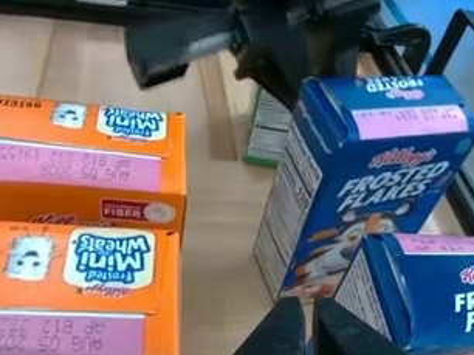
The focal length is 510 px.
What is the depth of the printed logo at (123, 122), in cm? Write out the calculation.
Real size ~ 2.2 cm
Endpoints: (98, 120), (165, 127)
Size in the image = sqrt((165 - 98)**2 + (127 - 120)**2) = 67 px
Distance from the camera = focal length * real size / size in the image = 510 * 2.2 / 67 = 16.7 cm
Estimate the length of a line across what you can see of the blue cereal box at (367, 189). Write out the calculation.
Real size ~ 7.5 cm
Endpoints: (281, 164), (433, 209)
Size in the image = sqrt((433 - 281)**2 + (209 - 164)**2) = 159 px
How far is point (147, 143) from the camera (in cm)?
16.1
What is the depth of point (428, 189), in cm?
22.8
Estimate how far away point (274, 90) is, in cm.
28.8
